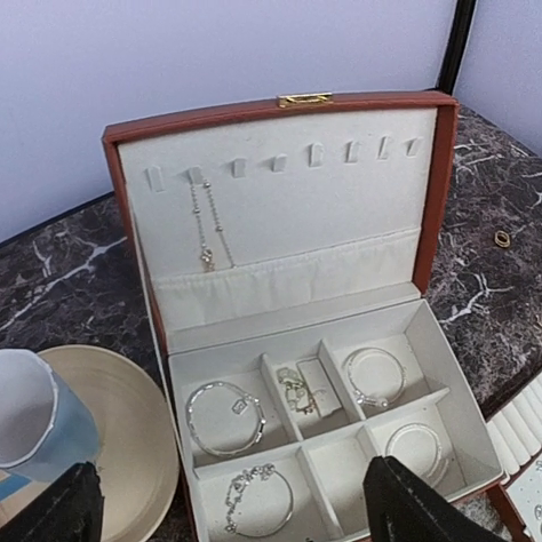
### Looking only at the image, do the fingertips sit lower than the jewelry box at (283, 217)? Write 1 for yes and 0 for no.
1

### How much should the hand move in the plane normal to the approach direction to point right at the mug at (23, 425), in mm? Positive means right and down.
-166, 134

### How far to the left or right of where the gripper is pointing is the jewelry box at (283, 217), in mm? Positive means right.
36

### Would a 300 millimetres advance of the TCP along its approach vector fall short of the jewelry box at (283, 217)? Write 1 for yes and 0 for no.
0

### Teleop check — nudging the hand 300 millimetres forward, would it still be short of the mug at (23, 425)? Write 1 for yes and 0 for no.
0

